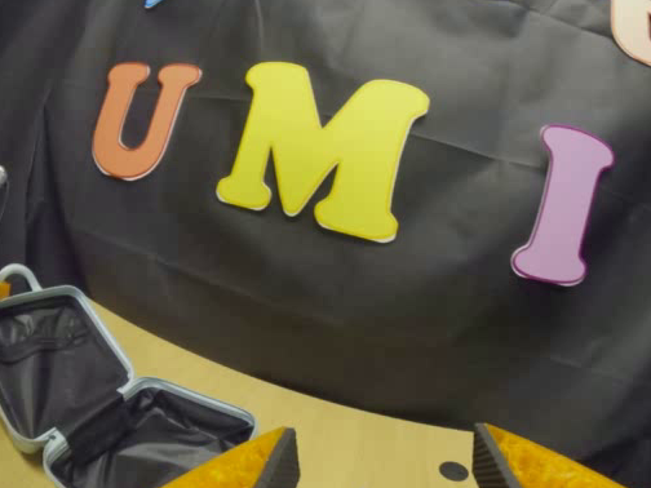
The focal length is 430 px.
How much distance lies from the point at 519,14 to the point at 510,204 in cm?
42.6

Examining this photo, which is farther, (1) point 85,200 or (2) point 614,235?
(1) point 85,200

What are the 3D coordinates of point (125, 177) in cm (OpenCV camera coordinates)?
(-42.7, -16.8, 82.7)

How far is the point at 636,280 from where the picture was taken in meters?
0.65

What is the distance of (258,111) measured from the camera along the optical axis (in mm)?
772

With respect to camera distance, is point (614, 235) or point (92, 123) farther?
point (92, 123)

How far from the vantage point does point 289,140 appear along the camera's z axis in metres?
0.77

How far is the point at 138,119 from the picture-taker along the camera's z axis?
2.632 feet

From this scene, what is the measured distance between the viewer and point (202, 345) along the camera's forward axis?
34.56 inches

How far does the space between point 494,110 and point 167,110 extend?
24.52 inches

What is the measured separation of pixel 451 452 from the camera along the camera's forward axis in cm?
66.9

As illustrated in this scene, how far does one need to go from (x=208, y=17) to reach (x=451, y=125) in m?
0.55

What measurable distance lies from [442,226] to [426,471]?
489 mm

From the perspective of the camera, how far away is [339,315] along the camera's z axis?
79.7 cm

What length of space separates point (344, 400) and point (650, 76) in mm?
986

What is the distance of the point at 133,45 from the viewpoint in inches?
30.76

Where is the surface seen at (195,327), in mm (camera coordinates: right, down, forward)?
(-282, 195, 869)

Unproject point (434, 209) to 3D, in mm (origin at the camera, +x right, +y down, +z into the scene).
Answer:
(190, -71, 726)

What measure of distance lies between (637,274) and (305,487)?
0.73 meters

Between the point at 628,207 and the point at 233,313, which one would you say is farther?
the point at 233,313

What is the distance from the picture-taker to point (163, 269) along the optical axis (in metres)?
0.85
